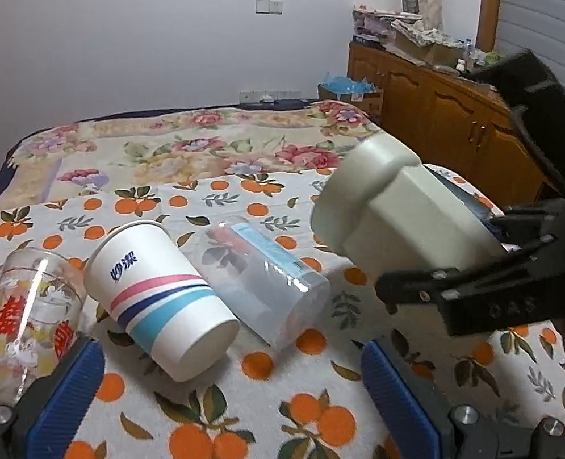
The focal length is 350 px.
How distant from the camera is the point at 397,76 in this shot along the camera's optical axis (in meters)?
1.800

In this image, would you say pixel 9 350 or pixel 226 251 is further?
pixel 226 251

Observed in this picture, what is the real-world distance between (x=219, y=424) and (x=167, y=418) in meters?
0.031

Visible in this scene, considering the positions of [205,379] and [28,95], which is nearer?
[205,379]

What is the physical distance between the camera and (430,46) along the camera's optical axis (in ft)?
5.004

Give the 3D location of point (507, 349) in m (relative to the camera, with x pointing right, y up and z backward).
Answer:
(0.195, -0.097, -0.239)

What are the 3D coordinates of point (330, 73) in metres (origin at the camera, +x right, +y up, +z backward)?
(0.360, 1.079, -2.246)

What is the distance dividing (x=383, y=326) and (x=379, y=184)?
0.114 metres

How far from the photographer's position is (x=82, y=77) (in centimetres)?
165.1

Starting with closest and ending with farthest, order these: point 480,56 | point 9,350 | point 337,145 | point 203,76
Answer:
1. point 9,350
2. point 337,145
3. point 480,56
4. point 203,76

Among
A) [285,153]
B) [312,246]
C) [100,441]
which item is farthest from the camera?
[285,153]

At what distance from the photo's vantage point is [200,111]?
4.365 ft

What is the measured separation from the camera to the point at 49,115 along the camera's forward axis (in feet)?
5.542

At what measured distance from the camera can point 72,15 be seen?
140.8 cm

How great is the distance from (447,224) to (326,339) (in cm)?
11.4

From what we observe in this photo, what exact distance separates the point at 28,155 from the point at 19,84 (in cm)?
106.5

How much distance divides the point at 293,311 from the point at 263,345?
42 mm

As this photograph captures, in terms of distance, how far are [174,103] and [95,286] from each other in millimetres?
2057

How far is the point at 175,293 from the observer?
17.8 cm

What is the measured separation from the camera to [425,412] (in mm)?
76

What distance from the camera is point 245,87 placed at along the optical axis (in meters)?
2.106

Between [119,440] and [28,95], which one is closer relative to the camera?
[119,440]

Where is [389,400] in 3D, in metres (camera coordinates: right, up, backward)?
(0.034, -0.050, -0.093)
